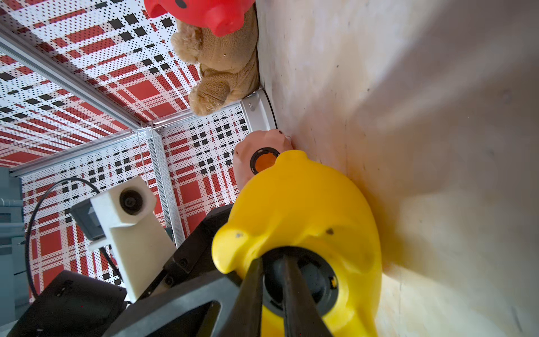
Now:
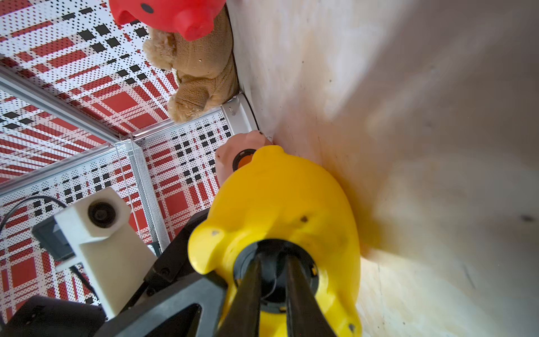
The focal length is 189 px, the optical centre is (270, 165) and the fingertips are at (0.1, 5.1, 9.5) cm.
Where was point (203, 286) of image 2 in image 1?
[224, 284]
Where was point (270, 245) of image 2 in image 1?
[291, 252]
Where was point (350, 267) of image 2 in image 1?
[372, 284]
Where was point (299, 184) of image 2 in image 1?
[324, 195]
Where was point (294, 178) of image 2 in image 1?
[320, 188]
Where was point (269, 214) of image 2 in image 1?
[292, 222]
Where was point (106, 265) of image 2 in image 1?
[131, 250]
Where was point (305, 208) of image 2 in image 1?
[331, 221]
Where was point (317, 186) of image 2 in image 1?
[343, 198]
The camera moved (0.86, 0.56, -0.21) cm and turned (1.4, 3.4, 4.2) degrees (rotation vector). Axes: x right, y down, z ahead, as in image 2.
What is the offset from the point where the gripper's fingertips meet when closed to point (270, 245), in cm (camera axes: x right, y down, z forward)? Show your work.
Same point in image 1: (291, 252)
Lens distortion: small
Without the rotation = (291, 252) rotated by (-1.4, -3.4, -4.2) degrees = (286, 256)
Disparity in x = 286 - 270 = 16 px
Pixels from centre = 286 - 270 = 16 px
Depth = (focal length * move right - pixels from centre * move ahead) / disparity = (189 * 0.86 - 16 * (-0.21)) / 16 = (162.54 - (-3.36)) / 16 = 165.9 / 16 = 10.4 cm
Right of the camera ~ 0.0 cm
Down from the camera ~ 4.1 cm
Offset = (right, down, depth) - fingertips = (0.0, 4.1, 10.4) - (0.1, 5.1, 9.5) = (-0.1, -1.0, 0.9) cm
Between the fingers? maybe
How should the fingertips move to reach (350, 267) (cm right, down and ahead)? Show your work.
Same point in image 1: (372, 284)
Lens distortion: small
Without the rotation = (372, 284) rotated by (-1.4, -3.4, -4.2) degrees = (368, 279)
Disparity in x = 368 - 350 = 18 px
Pixels from centre = 368 - 270 = 98 px
Depth = (focal length * move right - pixels from centre * move ahead) / disparity = (189 * 0.86 - 98 * (-0.21)) / 18 = (162.54 - (-20.58)) / 18 = 183.12 / 18 = 10.2 cm
Right of the camera ~ 4.3 cm
Down from the camera ~ 5.1 cm
Offset = (right, down, depth) - fingertips = (4.3, 5.1, 10.2) - (0.1, 5.1, 9.5) = (4.2, 0.0, 0.7) cm
Between the fingers? maybe
